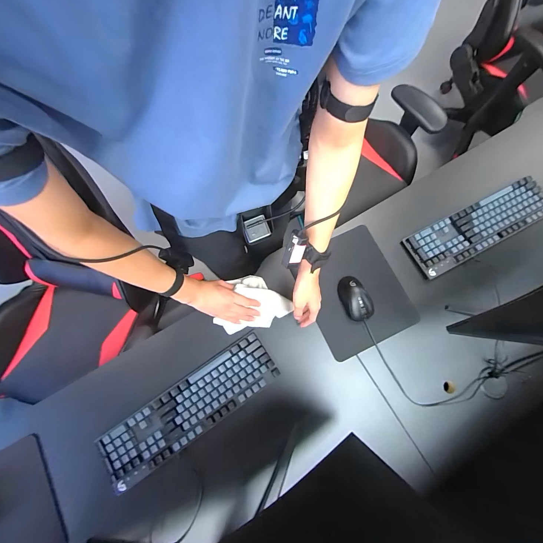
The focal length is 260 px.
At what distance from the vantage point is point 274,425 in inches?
25.02

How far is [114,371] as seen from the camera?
0.837 metres

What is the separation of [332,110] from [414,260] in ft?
1.745

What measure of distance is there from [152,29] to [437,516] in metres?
0.991

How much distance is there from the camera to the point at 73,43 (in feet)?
0.590

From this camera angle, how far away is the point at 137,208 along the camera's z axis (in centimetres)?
48.4

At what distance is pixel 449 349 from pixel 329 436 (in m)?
0.369

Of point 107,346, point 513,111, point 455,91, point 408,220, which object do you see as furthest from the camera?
point 455,91

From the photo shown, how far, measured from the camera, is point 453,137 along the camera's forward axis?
1.580 metres

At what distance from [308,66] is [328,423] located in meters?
0.673

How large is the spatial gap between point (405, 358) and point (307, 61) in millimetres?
659

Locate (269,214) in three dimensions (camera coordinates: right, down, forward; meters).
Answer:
(-0.003, -0.120, 0.550)

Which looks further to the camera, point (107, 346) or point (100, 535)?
point (107, 346)

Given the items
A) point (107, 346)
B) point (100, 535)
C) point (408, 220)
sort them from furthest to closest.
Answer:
point (408, 220) > point (107, 346) > point (100, 535)

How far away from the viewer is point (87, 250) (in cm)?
36.8

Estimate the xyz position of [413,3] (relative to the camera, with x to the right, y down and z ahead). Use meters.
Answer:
(0.117, -0.219, 0.210)

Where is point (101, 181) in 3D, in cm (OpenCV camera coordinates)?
(-39.2, -20.7, 61.3)

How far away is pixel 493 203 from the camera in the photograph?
72.2cm

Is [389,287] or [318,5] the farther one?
[389,287]

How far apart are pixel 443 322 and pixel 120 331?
105.5cm

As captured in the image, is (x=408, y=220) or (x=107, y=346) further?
(x=408, y=220)

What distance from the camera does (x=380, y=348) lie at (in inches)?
25.70

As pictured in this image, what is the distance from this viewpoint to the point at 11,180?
0.245m
